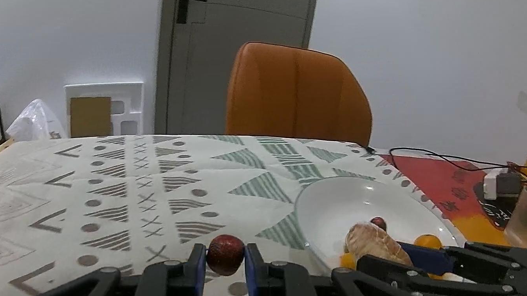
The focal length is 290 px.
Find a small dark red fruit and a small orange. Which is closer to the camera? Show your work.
Small dark red fruit: at (224, 258), depth: about 14.7 cm
Small orange: at (435, 240), depth: about 25.2 cm
Depths: 14.7 < 25.2
Answer: small dark red fruit
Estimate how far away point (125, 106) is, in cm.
152.6
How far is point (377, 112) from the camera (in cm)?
112.7
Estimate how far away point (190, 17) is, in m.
1.38
